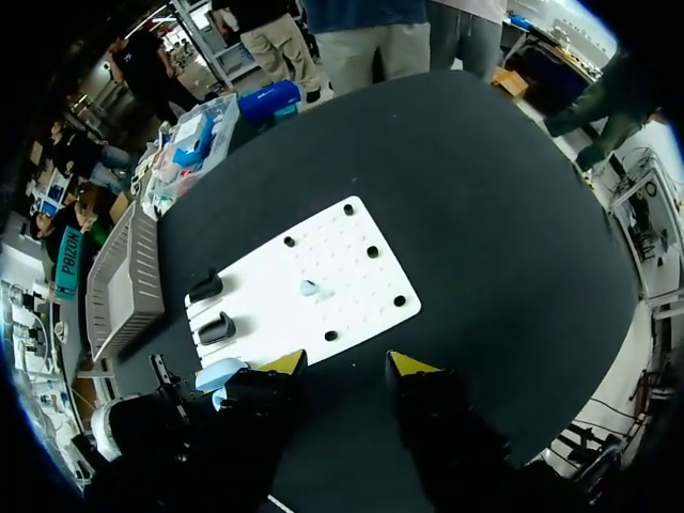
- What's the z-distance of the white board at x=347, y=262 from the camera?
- Approximately 25.3 centimeters.
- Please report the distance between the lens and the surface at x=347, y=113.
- Approximately 32.8 centimeters.
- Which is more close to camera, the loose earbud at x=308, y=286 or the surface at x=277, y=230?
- The loose earbud at x=308, y=286.
